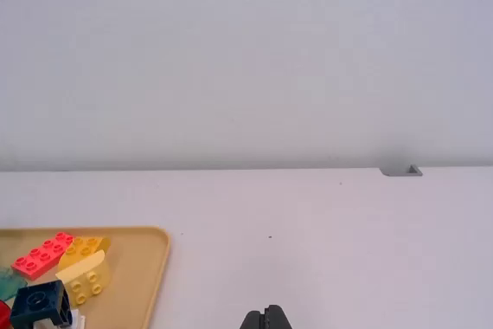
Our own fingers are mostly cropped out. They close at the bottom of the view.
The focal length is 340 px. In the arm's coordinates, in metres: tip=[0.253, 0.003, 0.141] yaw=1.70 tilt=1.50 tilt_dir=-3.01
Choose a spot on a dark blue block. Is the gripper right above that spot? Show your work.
Dark blue block: at (42, 307)
Going straight down, the gripper lands: below the picture
Gap right in the picture ~ -0.173 m
Gap up in the picture ~ 0.119 m
Picture right, in the arm's axes = (cos(yaw), sin(yaw)) = (cos(1.70), sin(1.70)) = (-0.129, 0.992)
Picture up, in the arm's axes = (-sin(yaw), cos(yaw)) = (-0.992, -0.129)
Move = gap right * picture right + gap up * picture up = -0.173 * (-0.129, 0.992) + 0.119 * (-0.992, -0.129) = (-0.096, -0.187) m
New position = tip + move = (0.253, 0.003) + (-0.096, -0.187) = (0.157, -0.184) m
Distance to move = sqrt((-0.096)**2 + (-0.187)**2) = 0.210 m
Lined up (within 0.02 m)? 0.210 >= 0.02, so no
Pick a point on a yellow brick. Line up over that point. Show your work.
Yellow brick: at (94, 246)
Going straight down, the gripper lands: below the picture
Gap right in the picture ~ -0.187 m
Gap up in the picture ~ 0.230 m
Picture right, in the arm's axes = (cos(yaw), sin(yaw)) = (cos(1.70), sin(1.70)) = (-0.129, 0.992)
Picture up, in the arm's axes = (-sin(yaw), cos(yaw)) = (-0.992, -0.129)
Move = gap right * picture right + gap up * picture up = -0.187 * (-0.129, 0.992) + 0.230 * (-0.992, -0.129) = (-0.204, -0.215) m
New position = tip + move = (0.253, 0.003) + (-0.204, -0.215) = (0.049, -0.212) m
Distance to move = sqrt((-0.204)**2 + (-0.215)**2) = 0.296 m
Lined up before moving (within 0.02 m)? 0.296 >= 0.02, so no
